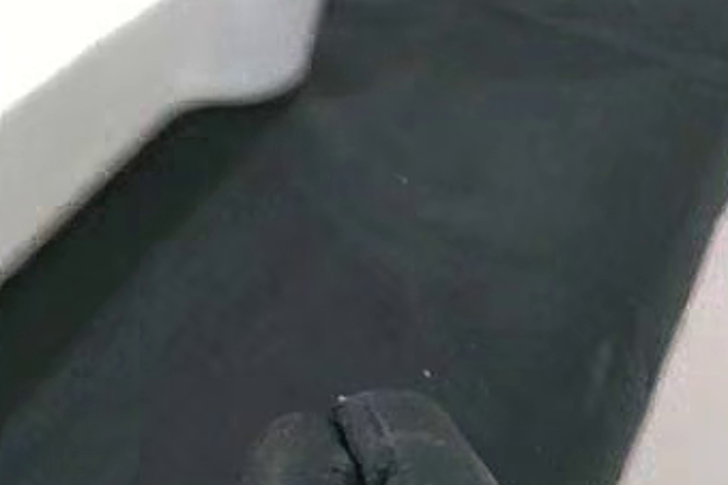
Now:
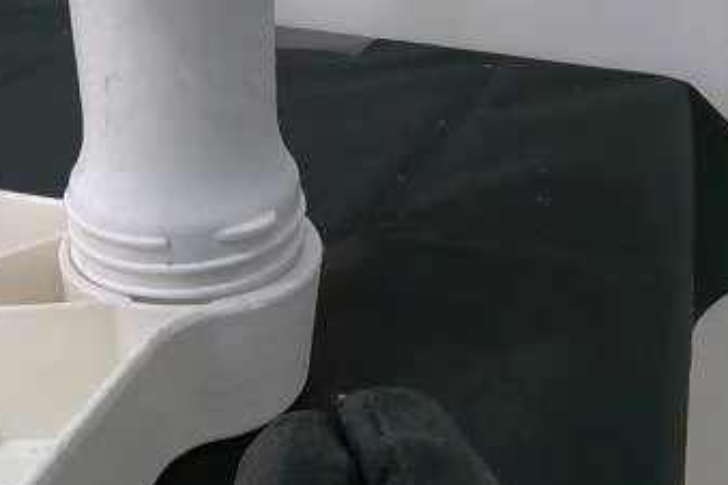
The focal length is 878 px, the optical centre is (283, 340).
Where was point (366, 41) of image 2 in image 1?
out of view
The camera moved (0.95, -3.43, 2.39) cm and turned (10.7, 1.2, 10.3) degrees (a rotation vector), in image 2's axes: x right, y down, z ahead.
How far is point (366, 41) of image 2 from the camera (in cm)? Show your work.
Match in image 1: out of view, so can't triangulate
Depth ≈ 48.7 cm
